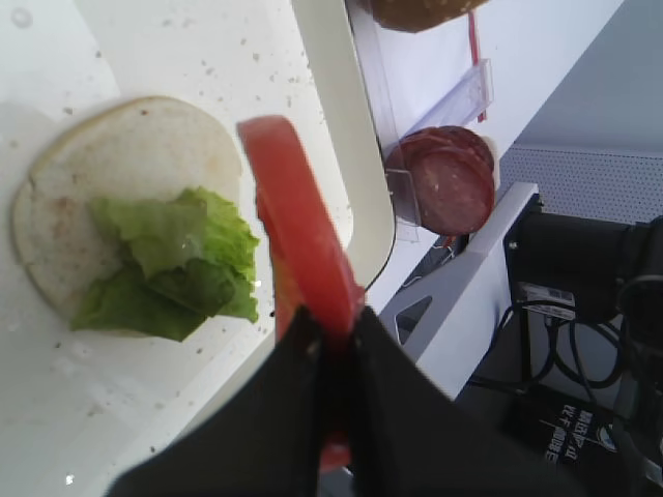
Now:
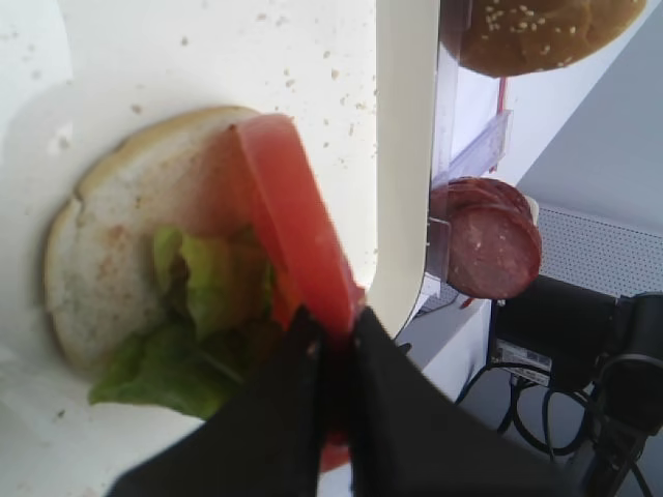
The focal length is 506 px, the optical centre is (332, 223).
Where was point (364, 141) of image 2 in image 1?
[306, 109]
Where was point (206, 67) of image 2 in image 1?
[124, 70]
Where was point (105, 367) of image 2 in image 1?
[76, 304]
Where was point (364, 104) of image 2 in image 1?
[297, 77]
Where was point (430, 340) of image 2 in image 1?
[449, 290]
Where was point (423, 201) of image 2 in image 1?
[374, 155]
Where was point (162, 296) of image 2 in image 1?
[112, 249]
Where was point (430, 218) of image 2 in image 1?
[388, 170]
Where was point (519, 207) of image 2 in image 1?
[474, 147]
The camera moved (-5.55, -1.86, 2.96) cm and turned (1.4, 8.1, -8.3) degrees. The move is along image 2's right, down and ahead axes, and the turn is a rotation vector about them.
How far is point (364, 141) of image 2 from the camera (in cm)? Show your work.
In image 1: (306, 109)
Lens distortion: small
Without the rotation = (306, 109) rotated by (-1.4, -8.1, 8.3) degrees = (250, 112)
Shift in x = 250 − 364 = -114 px
Pixels from centre = 250 − 332 = -82 px
Depth = (focal length × move right − pixels from centre × move ahead) / shift = (506 × (-5.55) − (-82) × 2.96) / (-114) = (-2808.3 − (-242.72)) / (-114) = -2565.58 / (-114) = 22.5 cm
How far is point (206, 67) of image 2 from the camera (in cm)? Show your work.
In image 1: (124, 70)
Lens distortion: small
Without the rotation = (124, 70) rotated by (-1.4, -8.1, 8.3) degrees = (63, 38)
Shift in x = 63 − 206 = -143 px
Pixels from centre = 63 − 332 = -269 px
Depth = (focal length × move right − pixels from centre × move ahead) / shift = (506 × (-5.55) − (-269) × 2.96) / (-143) = (-2808.3 − (-796.24)) / (-143) = -2012.06 / (-143) = 14.1 cm
